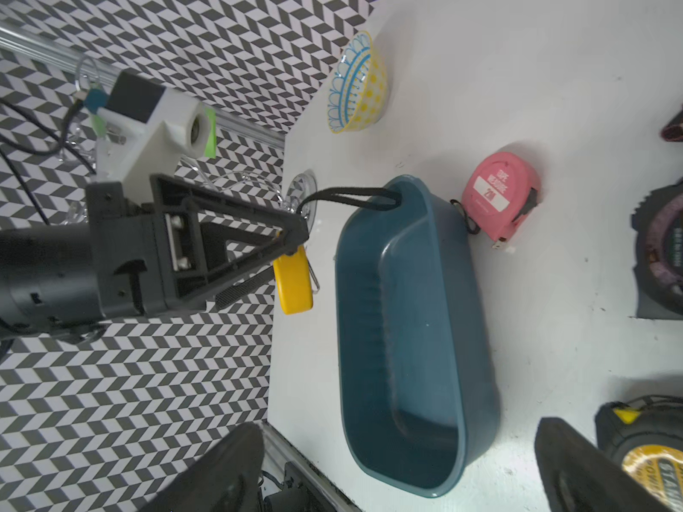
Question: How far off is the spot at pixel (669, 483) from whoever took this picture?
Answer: 10.7 cm

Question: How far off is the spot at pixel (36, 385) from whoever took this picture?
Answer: 55.5 cm

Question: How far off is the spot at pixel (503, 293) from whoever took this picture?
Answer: 21.6 cm

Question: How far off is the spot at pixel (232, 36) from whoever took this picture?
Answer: 54.8 cm

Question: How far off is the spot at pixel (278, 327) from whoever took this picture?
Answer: 66.0 cm

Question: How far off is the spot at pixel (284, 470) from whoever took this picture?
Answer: 49.3 cm

